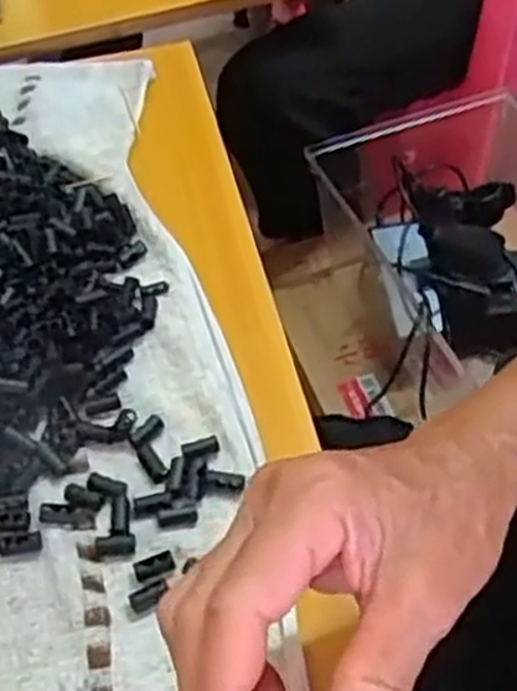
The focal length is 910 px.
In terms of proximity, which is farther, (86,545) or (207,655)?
(86,545)

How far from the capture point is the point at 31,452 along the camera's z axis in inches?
17.44

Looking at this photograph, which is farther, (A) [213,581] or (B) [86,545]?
(B) [86,545]

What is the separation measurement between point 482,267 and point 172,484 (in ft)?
1.431

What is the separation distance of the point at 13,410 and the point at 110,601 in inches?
4.27

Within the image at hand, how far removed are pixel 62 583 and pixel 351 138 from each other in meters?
0.512

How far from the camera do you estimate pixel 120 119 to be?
2.012 ft

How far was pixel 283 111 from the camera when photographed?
2.658ft

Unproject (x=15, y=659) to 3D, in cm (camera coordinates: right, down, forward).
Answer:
(-10.3, 13.3, 38.8)

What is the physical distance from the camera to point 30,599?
40.4 cm

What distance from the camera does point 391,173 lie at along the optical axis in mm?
825

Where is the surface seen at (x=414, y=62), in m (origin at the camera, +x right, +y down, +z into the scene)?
(0.144, -0.259, 0.838)

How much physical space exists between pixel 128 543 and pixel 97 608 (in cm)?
3.2

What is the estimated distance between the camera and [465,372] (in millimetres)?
801

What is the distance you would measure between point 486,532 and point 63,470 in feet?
0.730

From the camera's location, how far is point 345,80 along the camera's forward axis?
0.819m

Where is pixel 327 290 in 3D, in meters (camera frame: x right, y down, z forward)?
(0.066, -0.052, 0.873)

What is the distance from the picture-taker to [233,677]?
0.857 feet

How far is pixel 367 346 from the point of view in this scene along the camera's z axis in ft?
2.674

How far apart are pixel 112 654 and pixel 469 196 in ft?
1.870
